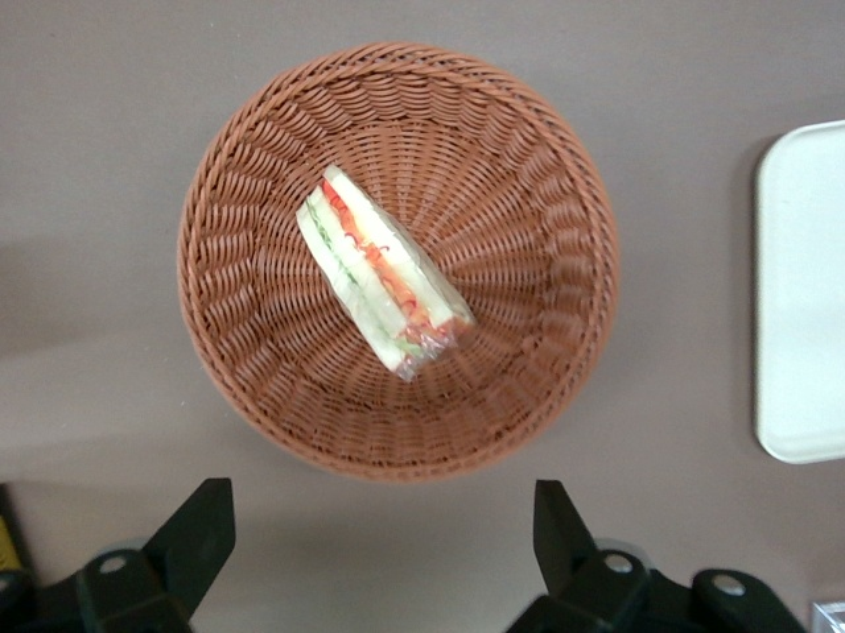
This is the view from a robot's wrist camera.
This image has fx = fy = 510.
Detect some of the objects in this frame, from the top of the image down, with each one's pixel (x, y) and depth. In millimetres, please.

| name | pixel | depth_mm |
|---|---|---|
| brown wicker basket | [489, 180] | 364 |
| white tray | [800, 218] | 382 |
| wrapped sandwich | [403, 306] | 278 |

